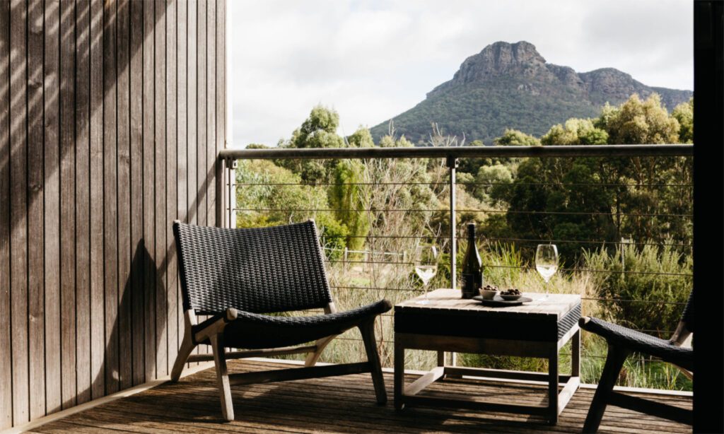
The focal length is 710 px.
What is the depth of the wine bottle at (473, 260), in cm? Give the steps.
Edges: (473, 223), (471, 298)
True span ≈ 28.6 cm
Span in pixels = sqrt((473 - 471)^2 + (298 - 223)^2) = 75 px
Depth = focal length * true span / span in pixels = 710 * 28.6 / 75 = 270.7 cm
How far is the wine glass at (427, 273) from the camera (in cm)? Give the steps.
Edges: (429, 244), (425, 297)
True span ≈ 20.0 cm
Span in pixels = sqrt((429 - 425)^2 + (297 - 244)^2) = 53 px
Depth = focal length * true span / span in pixels = 710 * 20.0 / 53 = 267.9 cm
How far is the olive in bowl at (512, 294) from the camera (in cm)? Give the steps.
Edges: (499, 294), (522, 294)
True span ≈ 7.9 cm
Span in pixels = 522 - 499 = 23 px
Depth = focal length * true span / span in pixels = 710 * 7.9 / 23 = 243.9 cm
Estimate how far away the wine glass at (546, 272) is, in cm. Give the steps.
Edges: (547, 243), (547, 295)
True span ≈ 18.8 cm
Span in pixels = 295 - 243 = 52 px
Depth = focal length * true span / span in pixels = 710 * 18.8 / 52 = 256.7 cm
